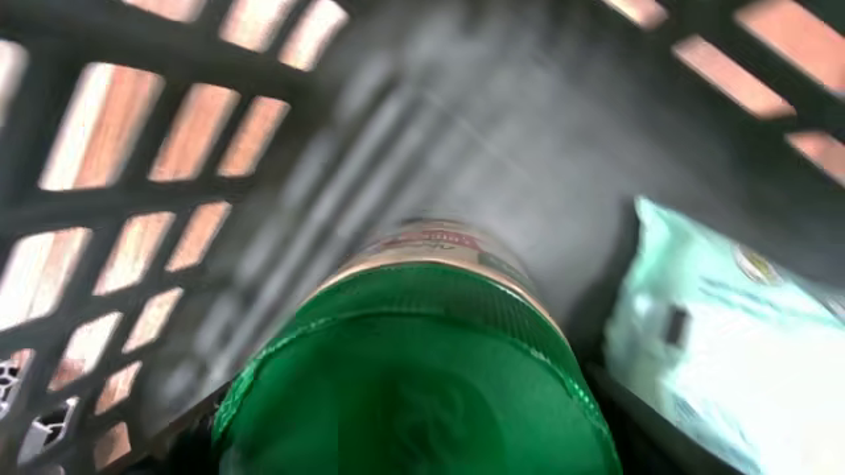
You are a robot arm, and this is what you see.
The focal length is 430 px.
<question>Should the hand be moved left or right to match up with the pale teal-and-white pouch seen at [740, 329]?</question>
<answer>The pale teal-and-white pouch seen at [740, 329] is positioned to the gripper's right.</answer>
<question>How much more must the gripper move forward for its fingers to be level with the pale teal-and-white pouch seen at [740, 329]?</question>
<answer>The pale teal-and-white pouch seen at [740, 329] lies ahead of the gripper tips, along the gripper axis, by 15 mm.</answer>
